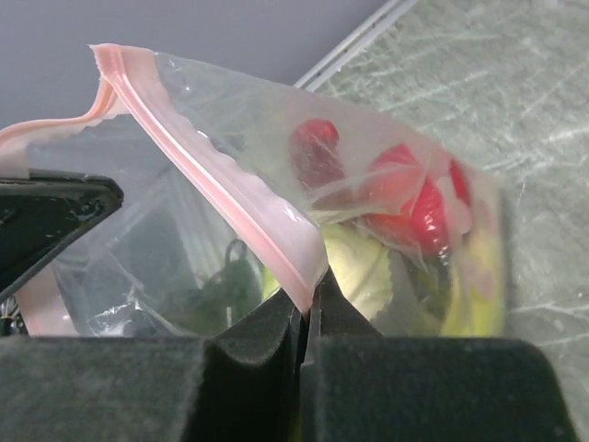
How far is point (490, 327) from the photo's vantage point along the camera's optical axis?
318 mm

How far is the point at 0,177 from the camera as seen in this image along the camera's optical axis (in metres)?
0.169

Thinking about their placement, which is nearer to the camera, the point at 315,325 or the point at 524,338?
the point at 315,325

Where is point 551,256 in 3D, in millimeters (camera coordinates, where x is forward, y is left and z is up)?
(315, -215, -30)

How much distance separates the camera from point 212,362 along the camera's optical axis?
36mm

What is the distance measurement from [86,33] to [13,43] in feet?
0.204

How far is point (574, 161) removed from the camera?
1.056 feet

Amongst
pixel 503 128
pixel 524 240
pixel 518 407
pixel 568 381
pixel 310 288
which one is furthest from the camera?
pixel 503 128

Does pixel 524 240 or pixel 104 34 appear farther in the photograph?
pixel 104 34

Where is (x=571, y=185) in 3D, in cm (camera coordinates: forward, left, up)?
(31.9, -23.6, 3.0)

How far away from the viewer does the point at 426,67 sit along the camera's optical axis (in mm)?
419

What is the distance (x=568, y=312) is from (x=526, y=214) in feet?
0.287

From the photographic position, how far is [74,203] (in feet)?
0.583

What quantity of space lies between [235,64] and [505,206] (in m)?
0.357

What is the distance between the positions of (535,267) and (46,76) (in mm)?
507

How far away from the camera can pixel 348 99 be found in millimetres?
464

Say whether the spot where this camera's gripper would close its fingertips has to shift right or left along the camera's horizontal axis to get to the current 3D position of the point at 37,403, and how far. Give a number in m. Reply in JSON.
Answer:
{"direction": "left", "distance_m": 0.027}

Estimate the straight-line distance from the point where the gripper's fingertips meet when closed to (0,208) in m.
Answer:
0.125

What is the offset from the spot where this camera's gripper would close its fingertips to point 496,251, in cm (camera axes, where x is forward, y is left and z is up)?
(18.2, -16.7, -0.9)

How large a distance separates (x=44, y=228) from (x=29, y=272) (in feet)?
0.066

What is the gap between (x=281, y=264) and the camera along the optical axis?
108mm

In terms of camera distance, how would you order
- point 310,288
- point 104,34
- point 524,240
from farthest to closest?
point 104,34 → point 524,240 → point 310,288

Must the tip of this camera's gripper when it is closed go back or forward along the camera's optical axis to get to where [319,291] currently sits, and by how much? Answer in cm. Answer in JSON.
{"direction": "back", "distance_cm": 4.1}

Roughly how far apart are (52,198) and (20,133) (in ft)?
0.093

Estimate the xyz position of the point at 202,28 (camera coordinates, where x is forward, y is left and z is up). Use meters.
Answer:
(0.449, 0.101, 0.213)

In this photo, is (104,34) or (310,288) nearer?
(310,288)

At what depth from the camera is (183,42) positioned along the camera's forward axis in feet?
1.495
